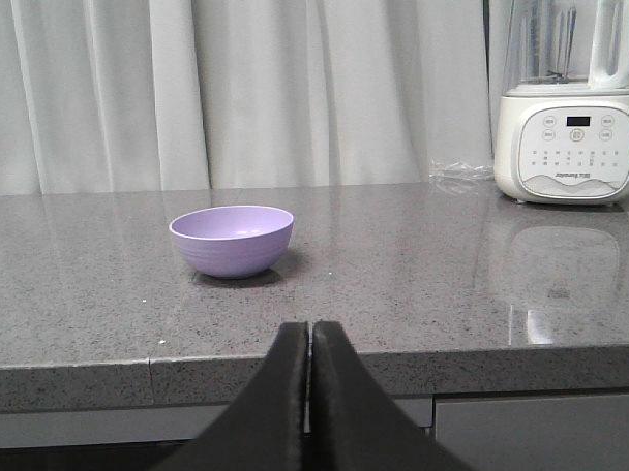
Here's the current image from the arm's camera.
If I wanted my jaws lined up with the bowl, how far would I slide sideways? I need it in centimeters. Roughly is fine. Spell it out.
Seven centimetres left.
what depth is the bowl at
I need it in centimeters. Roughly is fine. Spell it out.
Forty-nine centimetres.
